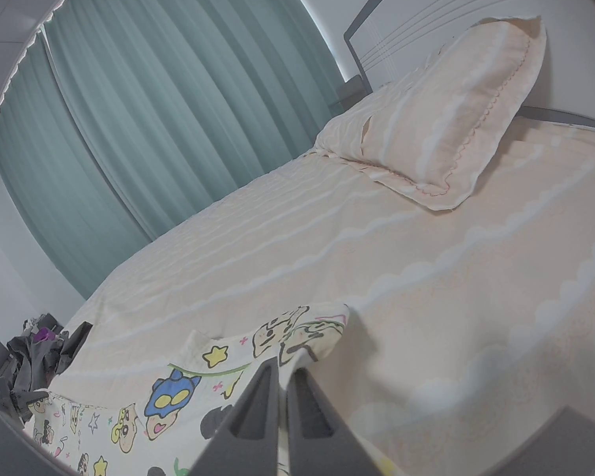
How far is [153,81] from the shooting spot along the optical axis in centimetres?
93.8

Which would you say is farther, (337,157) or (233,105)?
(233,105)

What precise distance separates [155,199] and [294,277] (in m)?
1.525

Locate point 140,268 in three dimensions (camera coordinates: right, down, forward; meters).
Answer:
(-0.576, 0.107, 0.615)

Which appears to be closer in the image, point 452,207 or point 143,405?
point 143,405

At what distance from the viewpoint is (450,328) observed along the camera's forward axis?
92 mm

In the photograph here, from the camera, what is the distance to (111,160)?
1096mm

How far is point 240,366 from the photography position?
0.374 ft

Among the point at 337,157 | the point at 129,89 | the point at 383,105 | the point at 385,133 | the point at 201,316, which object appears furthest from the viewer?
the point at 129,89

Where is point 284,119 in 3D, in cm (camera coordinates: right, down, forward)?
(-6.9, -75.4, 120.1)

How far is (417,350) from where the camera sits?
9.2 centimetres

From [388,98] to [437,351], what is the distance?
519 millimetres

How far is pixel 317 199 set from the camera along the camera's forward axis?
33.9cm

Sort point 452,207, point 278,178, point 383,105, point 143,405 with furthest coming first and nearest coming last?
point 278,178, point 383,105, point 452,207, point 143,405

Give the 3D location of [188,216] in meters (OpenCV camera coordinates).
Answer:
(-0.789, -0.169, 1.351)

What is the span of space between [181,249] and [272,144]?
37.92 inches

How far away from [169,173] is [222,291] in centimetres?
135.7

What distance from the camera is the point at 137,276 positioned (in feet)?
1.785

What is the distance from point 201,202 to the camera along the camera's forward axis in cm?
132.4

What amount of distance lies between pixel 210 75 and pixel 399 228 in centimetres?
142.4

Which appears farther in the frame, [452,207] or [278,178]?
[278,178]

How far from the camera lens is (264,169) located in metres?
1.294

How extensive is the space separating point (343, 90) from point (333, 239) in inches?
49.64
